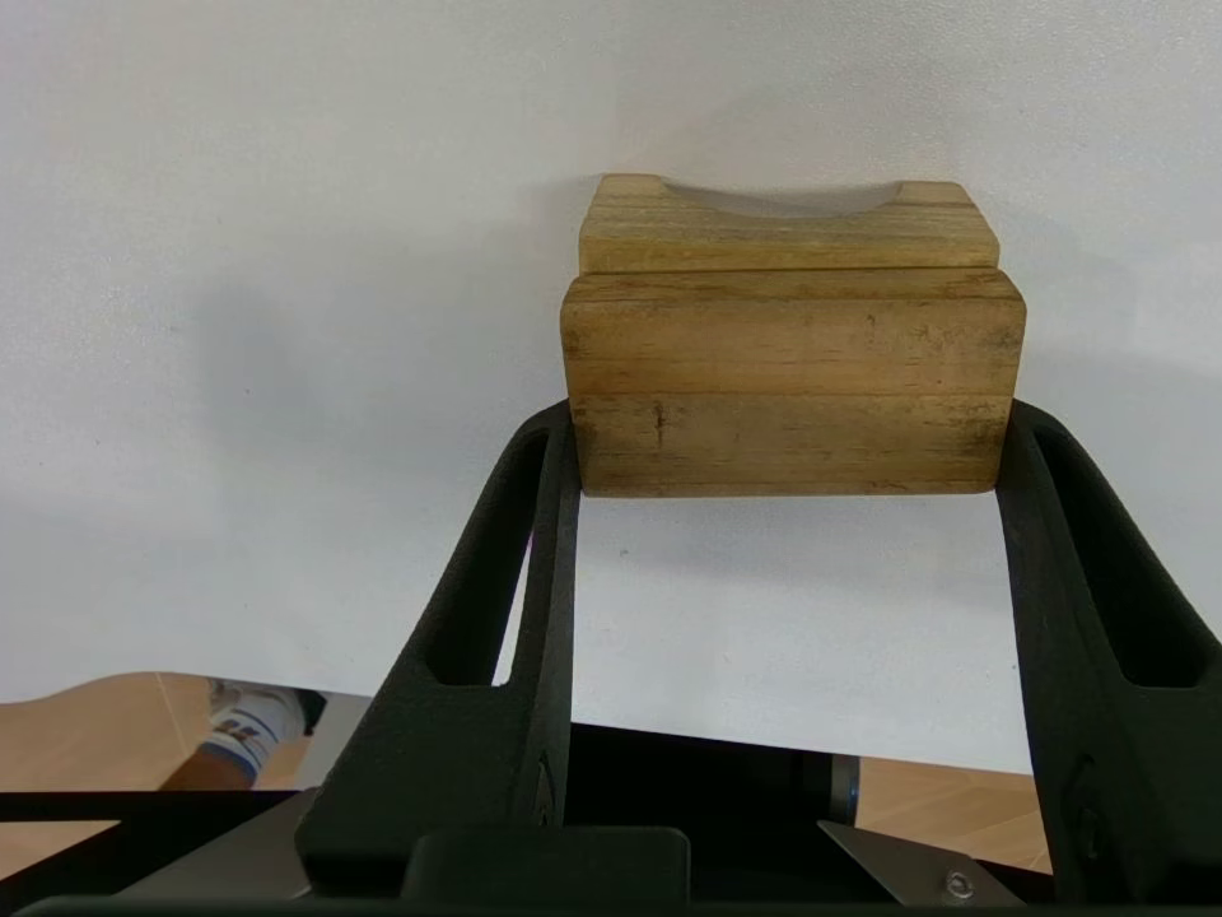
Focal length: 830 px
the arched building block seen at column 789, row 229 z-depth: 5 inches.
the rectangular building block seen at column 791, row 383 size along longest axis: 3 inches.
